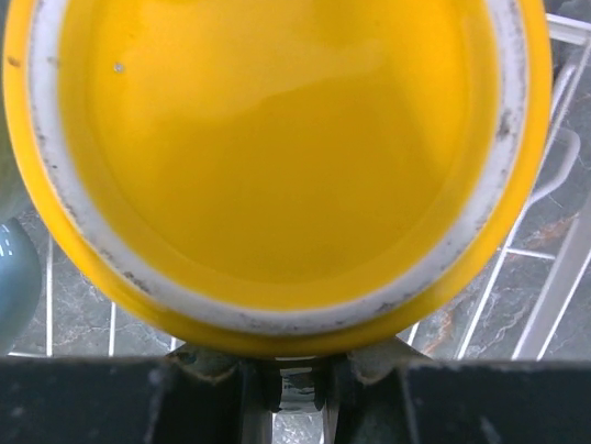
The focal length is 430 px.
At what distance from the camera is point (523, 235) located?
0.749 ft

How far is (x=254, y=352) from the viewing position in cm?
7.7

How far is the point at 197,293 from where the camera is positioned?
7.2 cm

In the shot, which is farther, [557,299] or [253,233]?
[557,299]

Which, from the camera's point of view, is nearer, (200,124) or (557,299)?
(200,124)

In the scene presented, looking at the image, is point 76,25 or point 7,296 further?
point 7,296

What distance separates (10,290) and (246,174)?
0.367 ft

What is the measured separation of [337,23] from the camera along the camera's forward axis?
7.6 cm

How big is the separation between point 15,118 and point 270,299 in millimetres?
51

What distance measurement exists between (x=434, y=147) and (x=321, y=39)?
0.091 ft

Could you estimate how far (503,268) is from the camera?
0.771ft

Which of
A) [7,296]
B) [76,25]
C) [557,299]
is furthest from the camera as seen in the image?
[557,299]

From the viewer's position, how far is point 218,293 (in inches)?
2.87

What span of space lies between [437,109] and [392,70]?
11mm

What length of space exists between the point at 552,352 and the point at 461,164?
0.24m

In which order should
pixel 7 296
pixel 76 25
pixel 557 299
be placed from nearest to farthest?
pixel 76 25 → pixel 7 296 → pixel 557 299

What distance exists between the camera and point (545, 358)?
25.7 centimetres

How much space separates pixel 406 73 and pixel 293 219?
0.03 m

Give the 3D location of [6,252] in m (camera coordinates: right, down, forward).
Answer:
(-0.097, 0.010, 0.144)

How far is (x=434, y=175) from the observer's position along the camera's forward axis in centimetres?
7.6

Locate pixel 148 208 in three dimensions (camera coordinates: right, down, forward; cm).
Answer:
(-2.6, -0.2, 7.7)

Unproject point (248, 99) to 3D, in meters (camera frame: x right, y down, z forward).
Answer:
(-0.008, -0.022, 0.077)

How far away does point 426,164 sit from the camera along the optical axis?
77 mm
